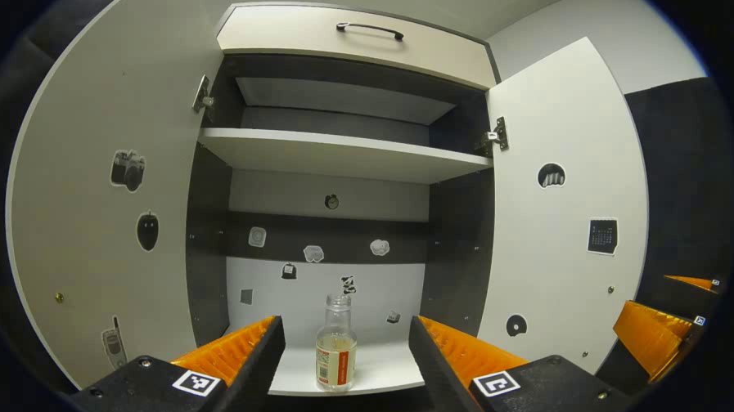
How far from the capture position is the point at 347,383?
0.312 metres

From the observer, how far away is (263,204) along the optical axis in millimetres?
554

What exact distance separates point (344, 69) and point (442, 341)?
0.452 metres

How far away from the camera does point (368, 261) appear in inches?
23.58

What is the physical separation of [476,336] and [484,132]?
0.413 m

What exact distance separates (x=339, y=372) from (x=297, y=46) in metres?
0.565

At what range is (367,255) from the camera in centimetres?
60.0

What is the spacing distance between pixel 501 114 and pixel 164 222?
1.700ft

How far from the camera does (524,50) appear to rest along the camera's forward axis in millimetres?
1247

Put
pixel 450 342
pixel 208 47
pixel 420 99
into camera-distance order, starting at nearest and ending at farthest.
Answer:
pixel 450 342 < pixel 208 47 < pixel 420 99

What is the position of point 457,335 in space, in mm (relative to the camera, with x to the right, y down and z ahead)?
(49, 77, 117)

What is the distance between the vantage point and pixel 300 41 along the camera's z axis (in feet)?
1.093

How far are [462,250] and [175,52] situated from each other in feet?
1.886

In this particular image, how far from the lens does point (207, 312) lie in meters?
0.365

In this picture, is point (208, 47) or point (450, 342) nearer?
point (450, 342)

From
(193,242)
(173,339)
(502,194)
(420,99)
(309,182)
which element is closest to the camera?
(173,339)

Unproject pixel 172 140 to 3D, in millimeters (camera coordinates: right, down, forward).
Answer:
(-222, -87, 230)

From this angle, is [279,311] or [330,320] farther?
[279,311]

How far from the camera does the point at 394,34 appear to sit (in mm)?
374

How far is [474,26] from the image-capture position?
1.460m

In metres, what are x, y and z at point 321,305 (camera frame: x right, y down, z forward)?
(-0.102, 0.265, 0.565)

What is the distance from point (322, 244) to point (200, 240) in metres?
0.281

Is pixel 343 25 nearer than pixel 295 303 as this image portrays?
Yes
